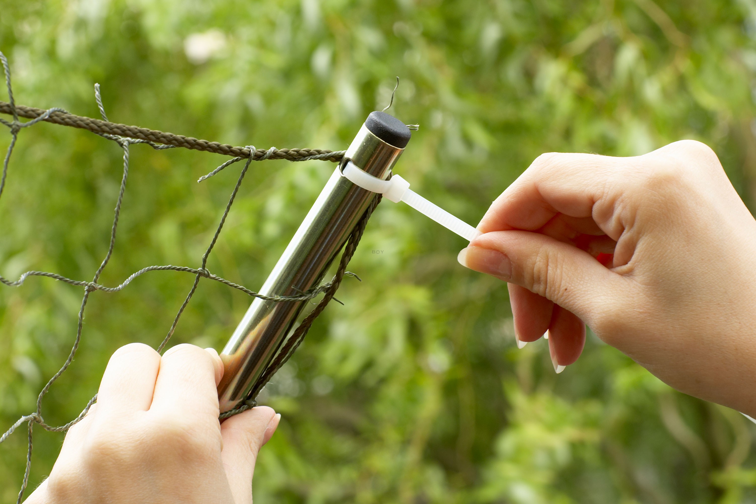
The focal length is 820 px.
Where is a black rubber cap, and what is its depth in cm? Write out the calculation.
Pixel: (388, 129)
Edge pixels: (367, 116), (408, 141)
Span in pixels = sqrt((408 - 367)^2 + (141 - 116)^2) = 48 px
Real span ≈ 1.8 cm
Depth = focal length * real span / span in pixels = 820 * 1.8 / 48 = 30.8 cm
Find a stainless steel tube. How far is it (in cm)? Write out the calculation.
Pixel: (308, 257)
Edge pixels: (220, 404), (395, 119)
Span in pixels = sqrt((395 - 220)^2 + (404 - 119)^2) = 334 px
Real span ≈ 13.0 cm
Depth = focal length * real span / span in pixels = 820 * 13.0 / 334 = 31.9 cm
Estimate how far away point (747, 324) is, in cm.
32.5
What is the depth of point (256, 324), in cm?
32.4
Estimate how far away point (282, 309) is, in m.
0.320
